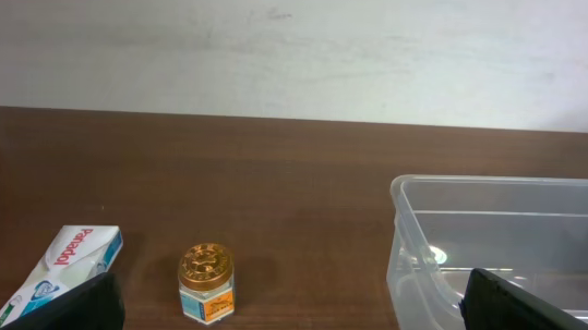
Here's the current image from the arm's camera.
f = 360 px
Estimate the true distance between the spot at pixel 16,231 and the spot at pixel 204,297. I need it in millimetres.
~240 millimetres
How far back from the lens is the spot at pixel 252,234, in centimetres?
~36.5 centimetres
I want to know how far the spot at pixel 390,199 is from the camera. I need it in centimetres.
~42.6 centimetres
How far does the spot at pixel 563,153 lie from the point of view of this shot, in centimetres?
~55.3 centimetres
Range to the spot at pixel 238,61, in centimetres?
~58.8 centimetres
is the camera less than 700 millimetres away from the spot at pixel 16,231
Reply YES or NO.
YES
